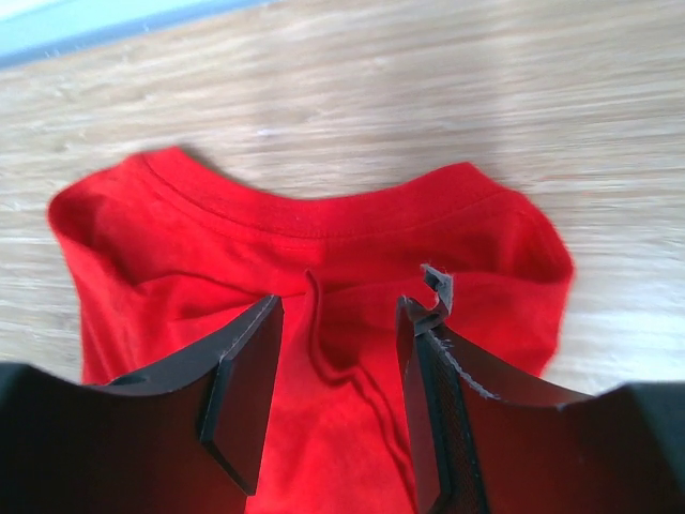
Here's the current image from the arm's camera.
Pixel (108, 114) and pixel (206, 441) differ in depth, and the closer of them is pixel (206, 441).
Depth-wise, of pixel (196, 145) and pixel (608, 122), the nearer is pixel (608, 122).
Of pixel (521, 18) and pixel (200, 183), the one nearer the lens is pixel (521, 18).
The segment joining pixel (108, 114) and pixel (35, 312) has a length of 15.2cm.
The depth of pixel (35, 312) is 28.5cm.
